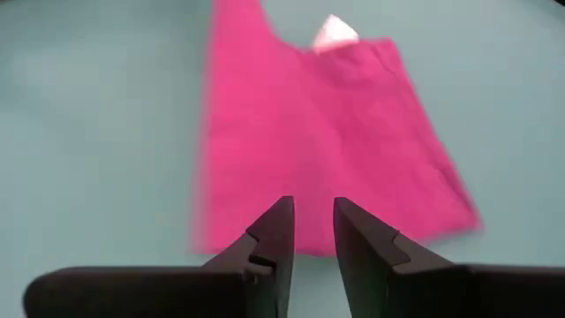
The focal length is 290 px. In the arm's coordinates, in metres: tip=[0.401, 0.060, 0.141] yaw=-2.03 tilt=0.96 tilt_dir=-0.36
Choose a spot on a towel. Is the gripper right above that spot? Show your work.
Towel: pixel (319, 132)
Spot straight below the gripper: (322, 280)
Gap right in the picture ≈ 0.005 m
Gap up in the picture ≈ 0.132 m
Picture right, in the arm's axes = (cos(yaw), sin(yaw)) = (cos(-2.03), sin(-2.03)) = (-0.443, -0.896)
Picture up, in the arm's axes = (-sin(yaw), cos(yaw)) = (0.896, -0.443)
Move = gap right × picture right + gap up × picture up = 0.005 × (-0.443, -0.896) + 0.132 × (0.896, -0.443) = (0.116, -0.063) m
Goal = tip + move = (0.401, 0.060) + (0.116, -0.063) = (0.517, -0.003) m
Distance to move = √(0.116² + (-0.063)²) = 0.132 m
Lined up (within 0.02 m)? 0.132 ≥ 0.02, so no
